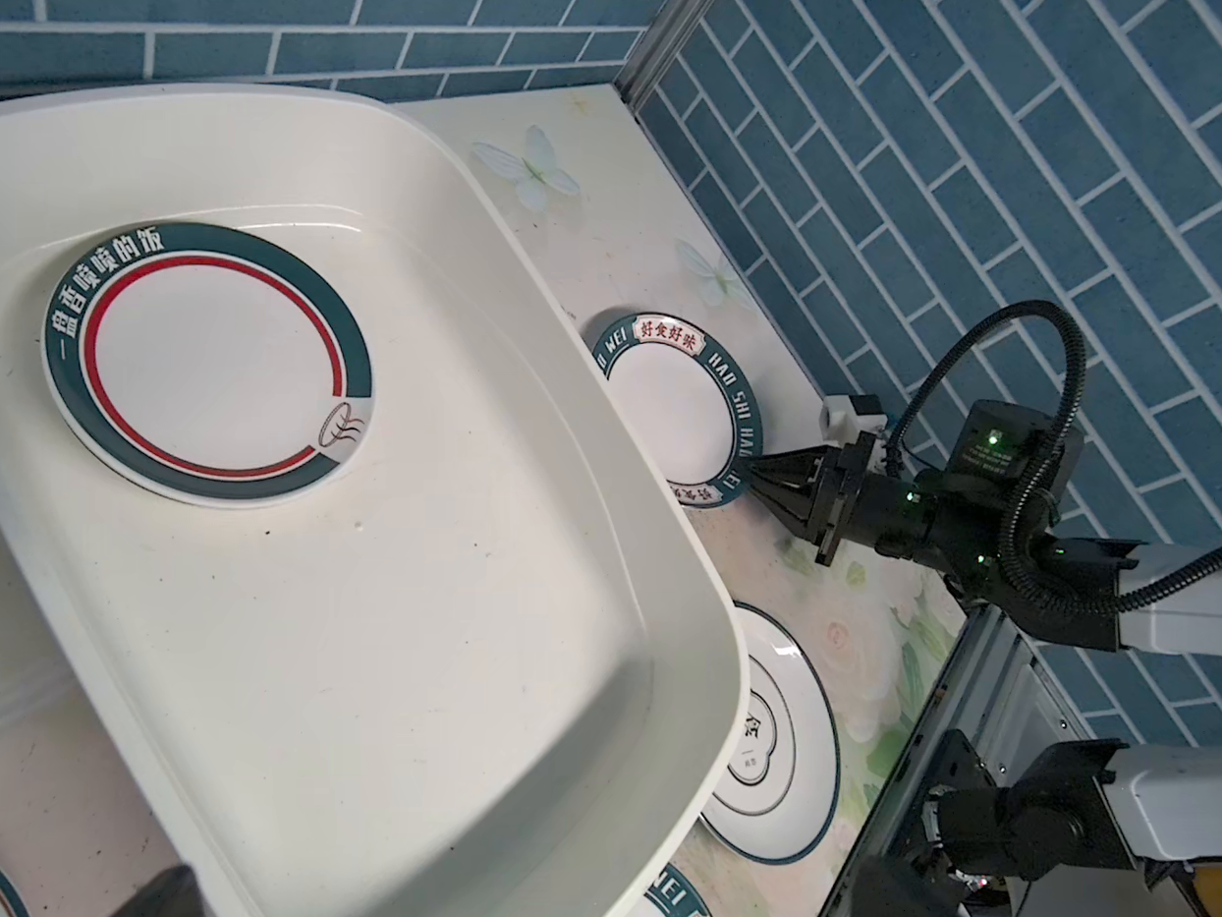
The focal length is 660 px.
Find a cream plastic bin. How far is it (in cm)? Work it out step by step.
Position in the image: (415, 680)
Endpoints: (71, 662), (590, 363)
Apparent span = √((590 - 71)² + (662 - 363)²) = 599 px
Actual span ≈ 32.4 cm
Depth = focal length × actual span / apparent span = 660 × 32.4 / 599 = 35.7 cm
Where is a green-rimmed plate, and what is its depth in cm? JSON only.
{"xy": [205, 344], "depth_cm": 39.2}
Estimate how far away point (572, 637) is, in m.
0.46
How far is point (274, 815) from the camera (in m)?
0.33
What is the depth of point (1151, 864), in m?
0.44
